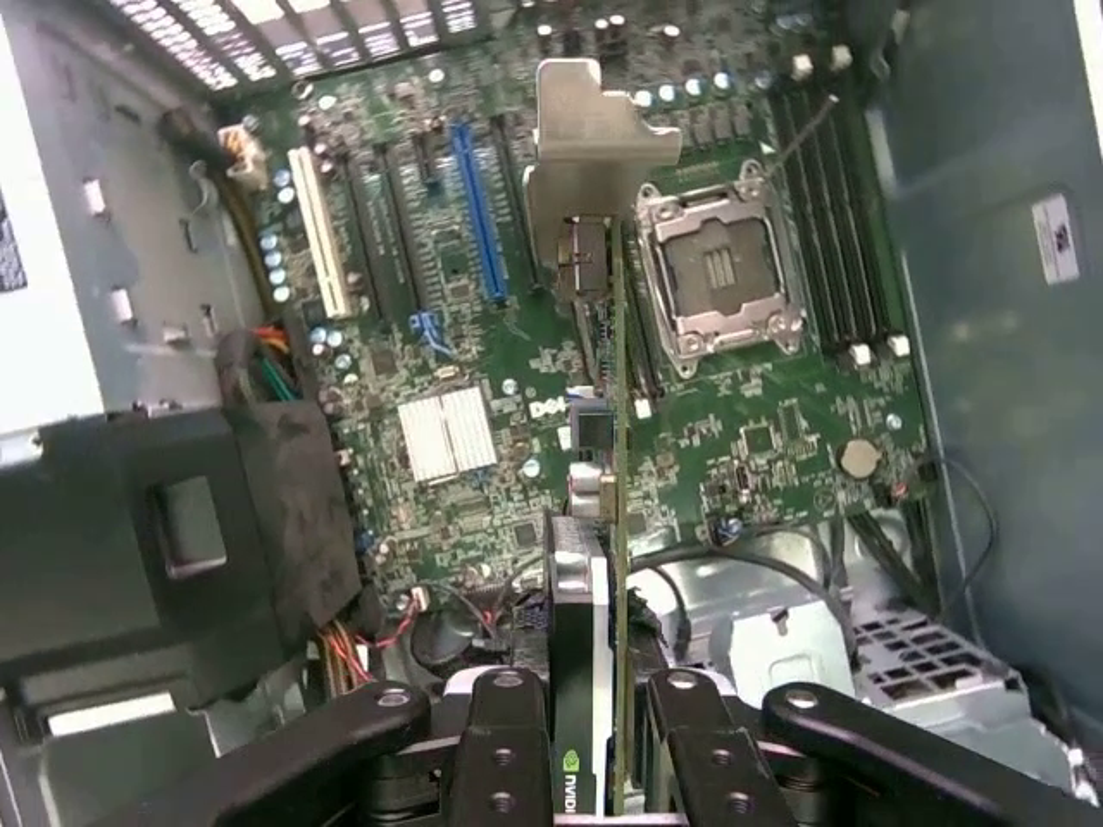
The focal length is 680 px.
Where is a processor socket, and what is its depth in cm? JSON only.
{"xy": [714, 245], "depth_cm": 35.1}
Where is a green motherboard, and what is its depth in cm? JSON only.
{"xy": [741, 438], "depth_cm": 36.0}
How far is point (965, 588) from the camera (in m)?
0.355
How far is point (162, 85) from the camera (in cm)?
30.1
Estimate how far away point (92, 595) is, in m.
0.215
